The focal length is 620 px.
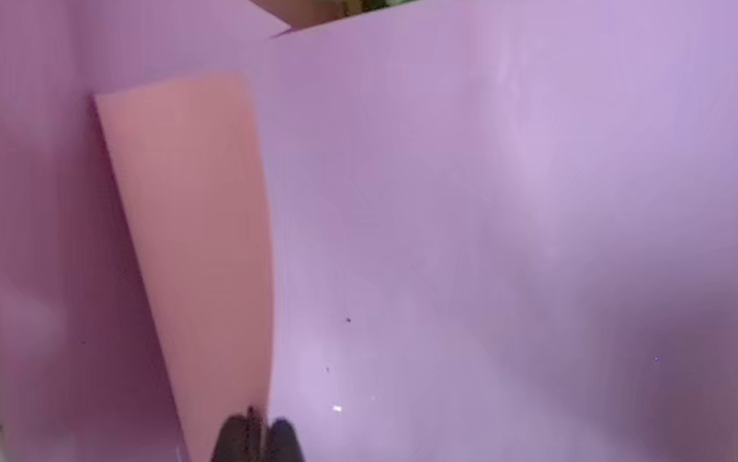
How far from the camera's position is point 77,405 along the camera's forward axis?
0.400 ft

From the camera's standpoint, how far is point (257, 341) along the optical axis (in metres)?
0.10

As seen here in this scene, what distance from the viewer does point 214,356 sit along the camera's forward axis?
0.10 m

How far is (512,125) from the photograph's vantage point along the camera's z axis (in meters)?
0.14

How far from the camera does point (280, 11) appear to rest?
14.3 centimetres

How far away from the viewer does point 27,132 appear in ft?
0.35

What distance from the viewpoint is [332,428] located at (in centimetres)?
12.8

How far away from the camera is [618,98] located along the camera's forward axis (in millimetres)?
144
